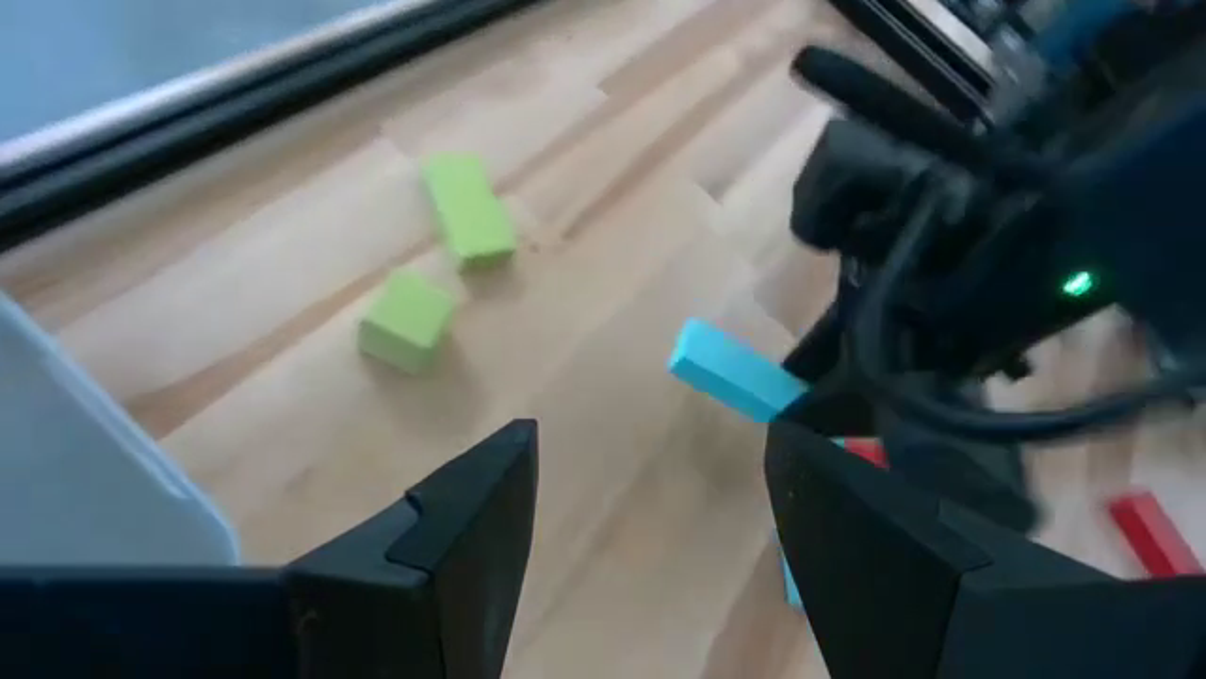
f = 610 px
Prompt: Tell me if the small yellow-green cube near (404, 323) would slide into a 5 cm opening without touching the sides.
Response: Yes

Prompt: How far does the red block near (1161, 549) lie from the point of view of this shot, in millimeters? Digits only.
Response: 395

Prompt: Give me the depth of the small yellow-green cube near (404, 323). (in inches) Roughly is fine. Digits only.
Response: 10

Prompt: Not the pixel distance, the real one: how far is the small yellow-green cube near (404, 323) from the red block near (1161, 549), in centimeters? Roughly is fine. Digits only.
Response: 49

